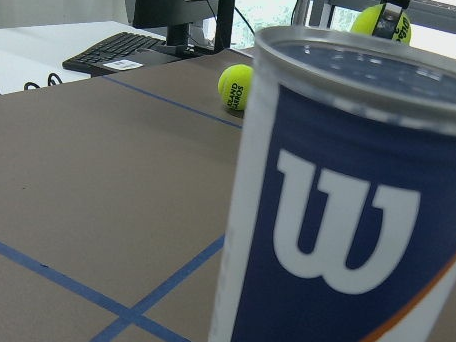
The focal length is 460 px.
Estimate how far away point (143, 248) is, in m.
0.388
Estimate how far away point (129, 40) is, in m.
1.350
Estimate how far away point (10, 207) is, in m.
0.403
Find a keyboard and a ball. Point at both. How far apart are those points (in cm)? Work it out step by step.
Keyboard: pixel (121, 44), depth ~ 128.8 cm
Ball: pixel (235, 80), depth ~ 70.0 cm
Gap in the image plane ~ 45.7 cm
Depth gap = 128.8 - 70.0 = 58.8 cm
Total distance = sqrt(gap in the image plane**2 + depth gap**2) = sqrt(45.7**2 + 58.8**2) = 74.5 cm
